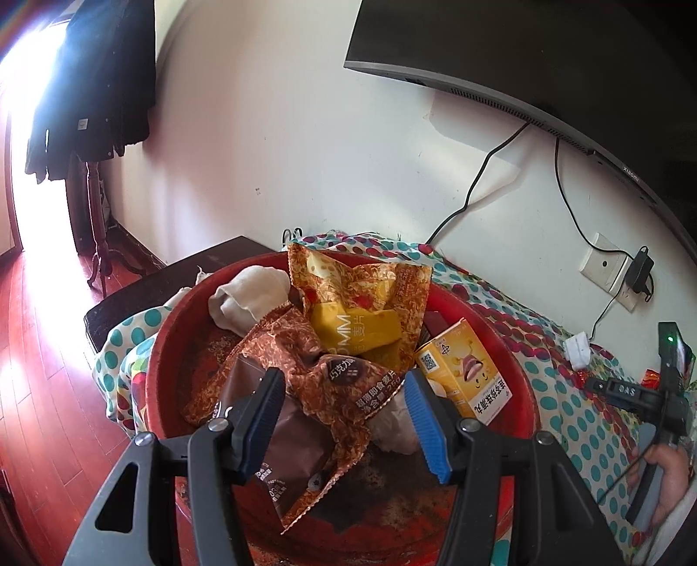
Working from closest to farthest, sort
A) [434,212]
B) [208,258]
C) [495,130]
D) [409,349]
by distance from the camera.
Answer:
[409,349], [495,130], [434,212], [208,258]

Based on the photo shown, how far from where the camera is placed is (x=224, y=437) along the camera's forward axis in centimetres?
6.8

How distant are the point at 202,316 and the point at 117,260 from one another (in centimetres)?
125.6

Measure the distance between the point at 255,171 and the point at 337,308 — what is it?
57.2 cm

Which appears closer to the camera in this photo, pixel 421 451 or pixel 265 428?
pixel 265 428

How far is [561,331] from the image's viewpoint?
0.385 meters

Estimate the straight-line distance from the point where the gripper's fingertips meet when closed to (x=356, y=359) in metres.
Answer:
0.012

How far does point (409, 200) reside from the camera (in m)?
0.465

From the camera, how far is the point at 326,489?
105mm

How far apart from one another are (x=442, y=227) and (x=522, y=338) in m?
0.242

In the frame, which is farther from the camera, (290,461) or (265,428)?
(290,461)

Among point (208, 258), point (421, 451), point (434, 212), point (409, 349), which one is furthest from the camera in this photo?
point (208, 258)

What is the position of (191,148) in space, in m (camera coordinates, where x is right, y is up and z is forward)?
(-0.504, 0.502, 0.678)

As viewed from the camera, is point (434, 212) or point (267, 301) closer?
point (267, 301)

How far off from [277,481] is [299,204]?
0.573 m

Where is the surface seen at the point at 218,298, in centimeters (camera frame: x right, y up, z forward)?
(-10.7, 0.1, 21.0)

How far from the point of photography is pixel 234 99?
528mm

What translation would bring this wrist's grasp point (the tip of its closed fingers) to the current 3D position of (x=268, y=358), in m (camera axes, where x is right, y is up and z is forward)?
(-0.043, 0.002, 0.014)

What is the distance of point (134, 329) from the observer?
267mm

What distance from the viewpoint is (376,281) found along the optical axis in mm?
228

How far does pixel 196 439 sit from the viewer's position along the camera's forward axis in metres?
0.063

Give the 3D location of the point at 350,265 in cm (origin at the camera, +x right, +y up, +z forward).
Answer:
(0.7, 4.1, 32.0)

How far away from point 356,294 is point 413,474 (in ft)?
0.491

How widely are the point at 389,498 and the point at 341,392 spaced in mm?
90

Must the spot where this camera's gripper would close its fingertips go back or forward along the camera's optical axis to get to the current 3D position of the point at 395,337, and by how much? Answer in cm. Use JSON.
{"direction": "forward", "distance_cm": 7.2}

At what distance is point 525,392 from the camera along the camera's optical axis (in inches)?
7.76

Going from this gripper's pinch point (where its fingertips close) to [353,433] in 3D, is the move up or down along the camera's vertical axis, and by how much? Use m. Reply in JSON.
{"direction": "down", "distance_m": 0.032}
